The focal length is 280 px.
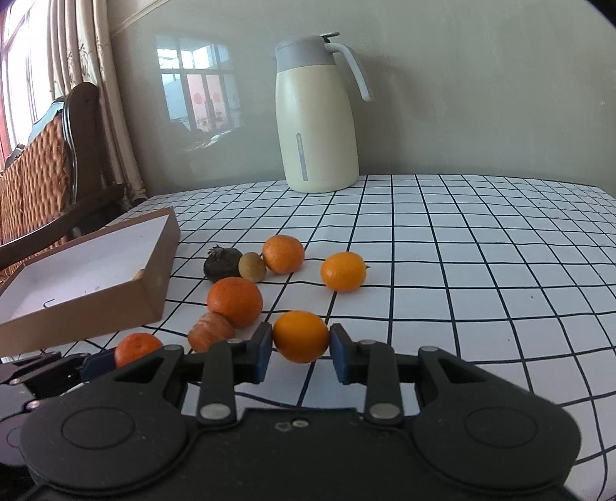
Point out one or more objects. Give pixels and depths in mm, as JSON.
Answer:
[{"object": "desk", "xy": [462, 269], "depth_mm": 233}, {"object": "orange", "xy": [300, 336], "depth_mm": 125}]

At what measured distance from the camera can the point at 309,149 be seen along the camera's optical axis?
0.432 m

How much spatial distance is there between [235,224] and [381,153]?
0.326 metres

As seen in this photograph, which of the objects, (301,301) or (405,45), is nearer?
(301,301)

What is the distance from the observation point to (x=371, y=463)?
4.2 cm

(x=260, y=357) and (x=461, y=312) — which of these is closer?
(x=260, y=357)

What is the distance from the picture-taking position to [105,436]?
1.57 inches

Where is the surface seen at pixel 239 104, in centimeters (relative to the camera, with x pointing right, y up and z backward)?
(-14.0, 35.0, -55.6)

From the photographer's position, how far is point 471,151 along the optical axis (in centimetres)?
46.8

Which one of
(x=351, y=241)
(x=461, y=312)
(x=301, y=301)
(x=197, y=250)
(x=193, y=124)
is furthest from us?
(x=193, y=124)

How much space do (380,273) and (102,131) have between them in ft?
2.719

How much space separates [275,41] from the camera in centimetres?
46.2

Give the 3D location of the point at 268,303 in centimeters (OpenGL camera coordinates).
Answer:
(-2.9, -3.5, -23.9)

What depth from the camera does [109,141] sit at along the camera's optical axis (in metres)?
0.628

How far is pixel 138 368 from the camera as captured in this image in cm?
7.3

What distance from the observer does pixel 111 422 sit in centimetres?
4.4

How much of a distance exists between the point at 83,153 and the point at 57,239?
0.839 feet
